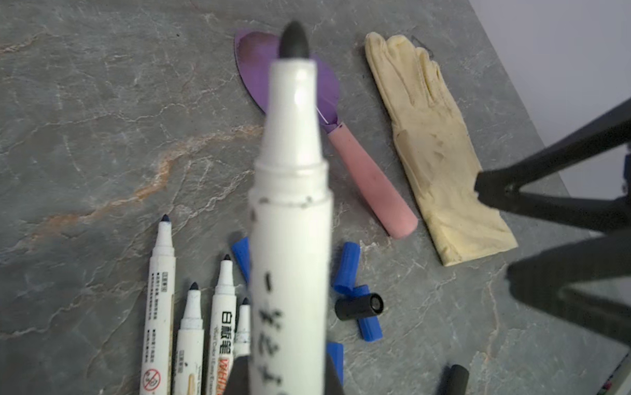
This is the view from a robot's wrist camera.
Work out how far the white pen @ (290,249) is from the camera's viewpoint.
5.3 cm.
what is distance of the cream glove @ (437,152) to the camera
38.2 cm.
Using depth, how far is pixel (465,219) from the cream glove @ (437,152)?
6.8 cm.
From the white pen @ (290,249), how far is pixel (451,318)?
30.6 cm.
